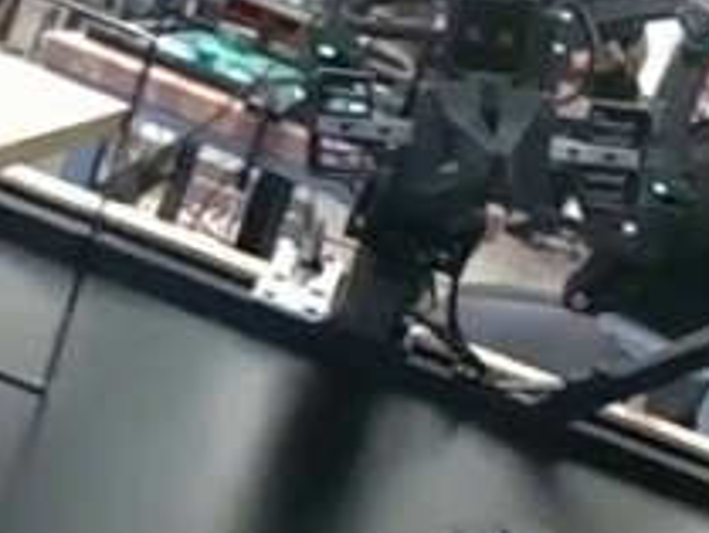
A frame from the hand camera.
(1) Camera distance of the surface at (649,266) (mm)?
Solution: 1998 millimeters
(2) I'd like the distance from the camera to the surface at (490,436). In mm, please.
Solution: 725 millimeters
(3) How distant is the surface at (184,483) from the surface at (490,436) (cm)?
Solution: 27.6 centimeters
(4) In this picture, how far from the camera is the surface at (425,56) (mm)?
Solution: 605 millimeters
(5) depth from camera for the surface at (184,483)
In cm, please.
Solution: 50.7 centimeters
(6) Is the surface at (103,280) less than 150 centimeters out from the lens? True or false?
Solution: true
